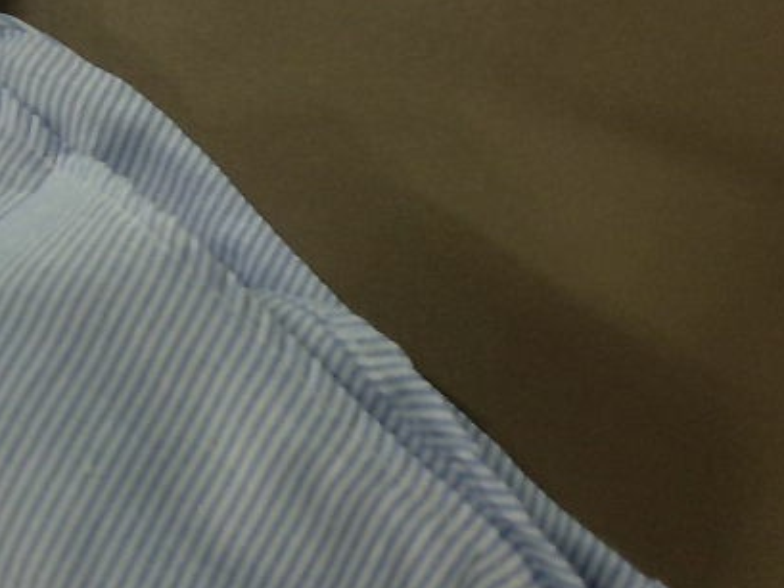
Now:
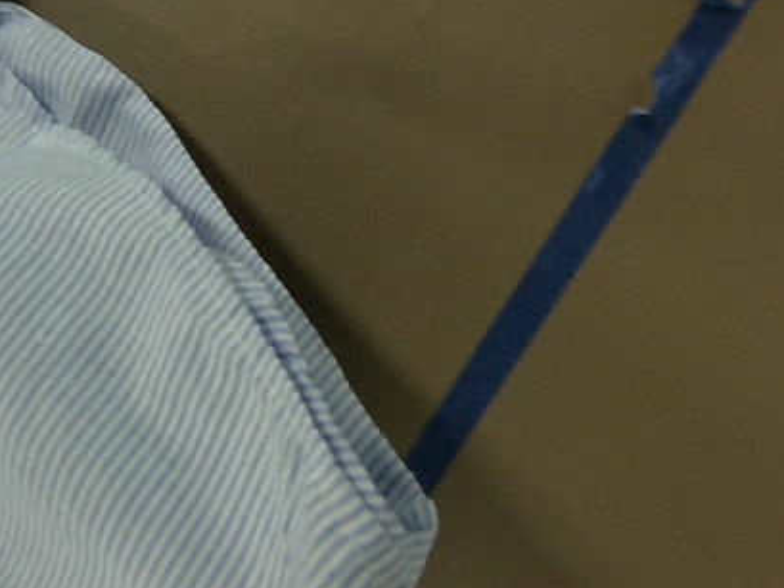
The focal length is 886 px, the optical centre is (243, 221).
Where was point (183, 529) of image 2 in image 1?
out of view
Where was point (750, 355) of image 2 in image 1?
out of view
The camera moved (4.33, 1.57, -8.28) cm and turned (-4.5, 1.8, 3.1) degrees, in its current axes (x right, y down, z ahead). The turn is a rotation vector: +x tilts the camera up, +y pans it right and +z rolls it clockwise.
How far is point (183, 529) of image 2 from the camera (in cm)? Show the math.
Same point in image 1: out of view, so can't triangulate
Estimated depth: about 20.0 cm
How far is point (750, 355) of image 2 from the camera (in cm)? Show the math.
Same point in image 1: out of view, so can't triangulate
Estimated depth: about 22.0 cm
